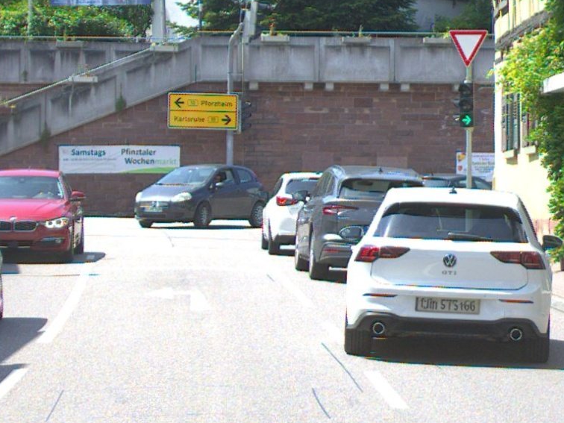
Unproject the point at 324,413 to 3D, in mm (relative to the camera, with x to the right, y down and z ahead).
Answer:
(273, 1280, 16296)

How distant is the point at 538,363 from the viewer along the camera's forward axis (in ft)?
69.0

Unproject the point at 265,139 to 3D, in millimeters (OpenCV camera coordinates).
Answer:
(-464, -2071, 74655)

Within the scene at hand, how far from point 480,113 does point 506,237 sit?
54.4 m

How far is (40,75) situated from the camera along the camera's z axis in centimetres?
7699

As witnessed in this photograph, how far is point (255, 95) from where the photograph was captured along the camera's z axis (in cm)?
7397

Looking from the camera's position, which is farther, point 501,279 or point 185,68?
point 185,68

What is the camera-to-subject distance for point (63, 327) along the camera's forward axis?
2508 centimetres

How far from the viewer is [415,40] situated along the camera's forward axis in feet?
244

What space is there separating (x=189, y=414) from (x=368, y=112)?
59.0 metres

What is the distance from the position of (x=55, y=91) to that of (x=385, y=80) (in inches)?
398

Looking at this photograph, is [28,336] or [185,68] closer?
[28,336]

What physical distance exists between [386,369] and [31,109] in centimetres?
5471

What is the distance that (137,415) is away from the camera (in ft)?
52.9

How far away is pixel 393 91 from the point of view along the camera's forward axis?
246 ft

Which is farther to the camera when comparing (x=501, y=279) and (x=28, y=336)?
(x=28, y=336)

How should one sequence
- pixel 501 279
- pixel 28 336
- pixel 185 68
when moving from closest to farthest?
1. pixel 501 279
2. pixel 28 336
3. pixel 185 68

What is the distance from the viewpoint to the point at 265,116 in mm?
73602

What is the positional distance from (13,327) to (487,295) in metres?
6.20

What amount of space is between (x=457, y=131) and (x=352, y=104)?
10.5 feet

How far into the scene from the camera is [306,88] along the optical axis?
245 feet

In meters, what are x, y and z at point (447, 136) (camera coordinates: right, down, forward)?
(4.88, -2.18, 74.95)

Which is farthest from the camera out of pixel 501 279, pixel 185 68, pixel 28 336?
pixel 185 68
